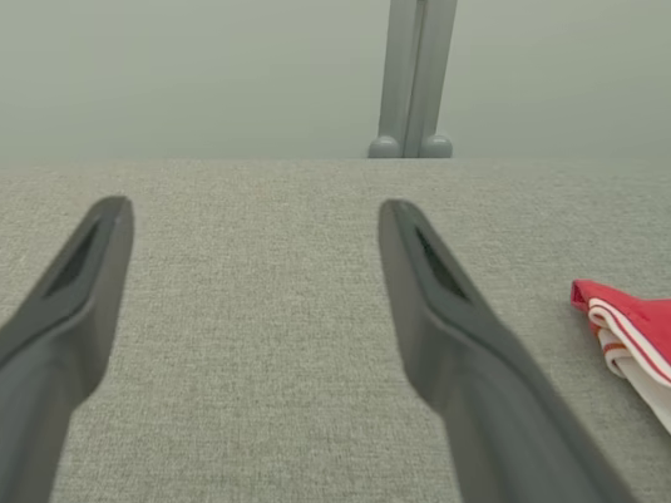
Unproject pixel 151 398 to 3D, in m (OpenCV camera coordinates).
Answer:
(-0.077, 0.062, 0.257)

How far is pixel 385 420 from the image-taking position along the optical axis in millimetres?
259

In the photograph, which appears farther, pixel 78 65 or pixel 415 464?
pixel 78 65

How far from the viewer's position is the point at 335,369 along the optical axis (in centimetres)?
27.9

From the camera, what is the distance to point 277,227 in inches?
14.62

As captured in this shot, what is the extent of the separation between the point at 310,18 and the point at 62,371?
2.318 feet

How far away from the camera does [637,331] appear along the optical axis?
0.920 feet

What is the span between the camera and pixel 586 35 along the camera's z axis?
0.773m

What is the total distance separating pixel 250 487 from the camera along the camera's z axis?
0.756 ft

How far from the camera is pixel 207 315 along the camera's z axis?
0.986 ft

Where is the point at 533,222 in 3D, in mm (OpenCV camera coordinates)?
(118, -19, 395)

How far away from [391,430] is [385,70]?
1.944ft

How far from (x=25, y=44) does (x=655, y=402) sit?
2.351 feet

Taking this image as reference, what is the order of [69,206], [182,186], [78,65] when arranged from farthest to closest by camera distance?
1. [78,65]
2. [182,186]
3. [69,206]

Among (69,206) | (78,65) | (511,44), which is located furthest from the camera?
(511,44)

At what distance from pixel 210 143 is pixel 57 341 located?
0.743m

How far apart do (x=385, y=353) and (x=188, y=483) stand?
4.11 inches

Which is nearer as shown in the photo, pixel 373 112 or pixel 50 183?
pixel 50 183

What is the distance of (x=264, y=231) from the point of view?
365 millimetres

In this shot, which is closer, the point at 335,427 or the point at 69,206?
the point at 335,427

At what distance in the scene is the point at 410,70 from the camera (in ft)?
2.536

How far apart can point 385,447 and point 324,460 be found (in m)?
0.025

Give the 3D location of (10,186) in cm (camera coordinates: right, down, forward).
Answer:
(-23.6, -4.6, 41.6)
